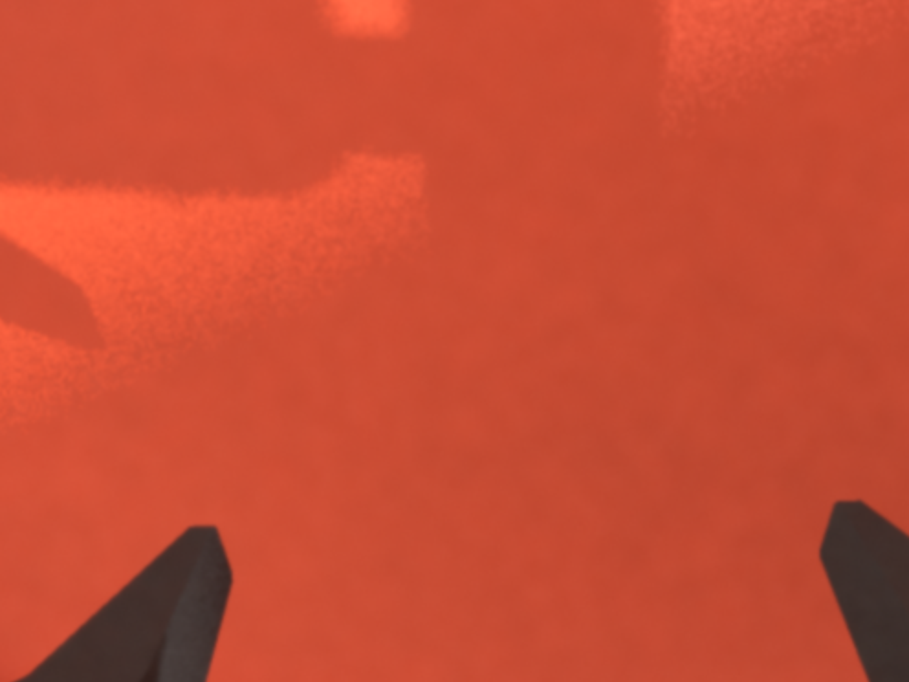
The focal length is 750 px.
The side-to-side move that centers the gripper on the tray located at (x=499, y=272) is 0.4 centimeters left.
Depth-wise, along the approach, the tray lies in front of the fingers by 2.8 centimeters.
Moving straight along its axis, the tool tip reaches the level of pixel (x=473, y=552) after 2.8 centimeters.
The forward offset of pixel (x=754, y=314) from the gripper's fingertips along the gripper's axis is 2.6 centimeters.
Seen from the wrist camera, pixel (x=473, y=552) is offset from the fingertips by 0.9 centimeters left.
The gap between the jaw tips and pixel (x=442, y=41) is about 7.4 centimeters.
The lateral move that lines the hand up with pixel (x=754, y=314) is 3.9 centimeters right.
